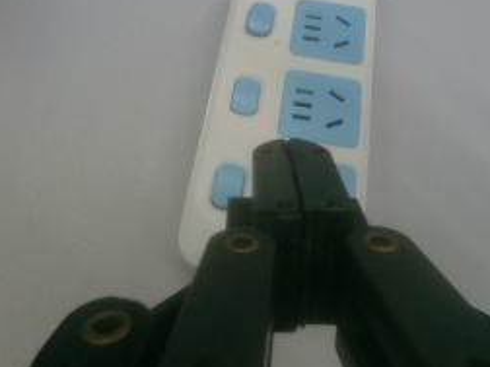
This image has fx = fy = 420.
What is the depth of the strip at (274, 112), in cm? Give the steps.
Actual size ≈ 7.2 cm
Endpoints: (208, 98), (369, 133)
Size in the image = sqrt((369 - 208)^2 + (133 - 98)^2) = 165 px
Distance = focal length * actual size / size in the image = 420 * 7.2 / 165 = 18.3 cm
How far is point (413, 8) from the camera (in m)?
0.248
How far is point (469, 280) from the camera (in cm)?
18.7
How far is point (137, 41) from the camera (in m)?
0.229
